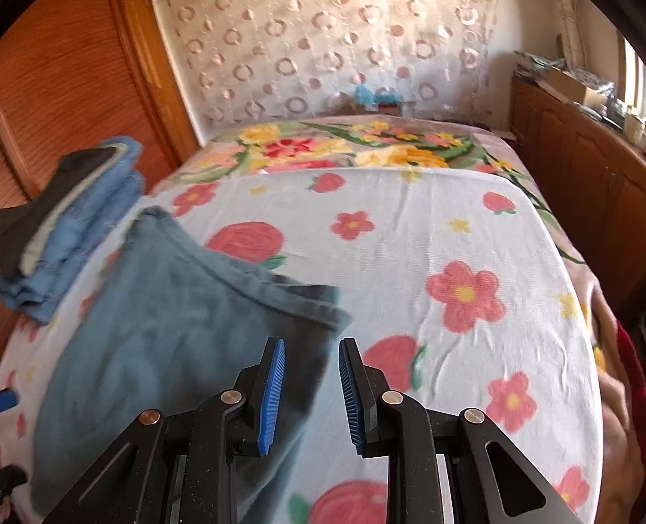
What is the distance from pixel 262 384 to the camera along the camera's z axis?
0.082 m

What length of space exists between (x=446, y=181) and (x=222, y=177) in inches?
34.22

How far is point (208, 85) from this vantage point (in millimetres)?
1692

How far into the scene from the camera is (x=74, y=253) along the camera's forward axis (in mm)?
244

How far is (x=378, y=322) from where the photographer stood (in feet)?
0.664

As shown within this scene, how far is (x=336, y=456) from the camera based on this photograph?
0.445 ft

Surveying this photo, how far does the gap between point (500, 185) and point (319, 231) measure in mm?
236

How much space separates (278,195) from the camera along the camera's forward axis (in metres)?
0.331

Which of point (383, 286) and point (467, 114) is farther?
point (467, 114)

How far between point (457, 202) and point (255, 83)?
1964 mm

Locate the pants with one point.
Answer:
(171, 329)

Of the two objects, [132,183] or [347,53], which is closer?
[132,183]

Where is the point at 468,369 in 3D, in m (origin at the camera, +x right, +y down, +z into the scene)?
(0.103, 0.073, 0.164)

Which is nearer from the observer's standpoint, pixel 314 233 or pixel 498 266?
pixel 498 266

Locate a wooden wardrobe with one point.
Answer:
(48, 108)

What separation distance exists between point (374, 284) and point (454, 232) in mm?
103

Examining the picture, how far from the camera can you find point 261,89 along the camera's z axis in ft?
5.580

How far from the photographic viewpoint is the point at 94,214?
27.0 centimetres

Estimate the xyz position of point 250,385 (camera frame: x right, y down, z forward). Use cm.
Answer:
(-2.4, 4.1, 8.4)
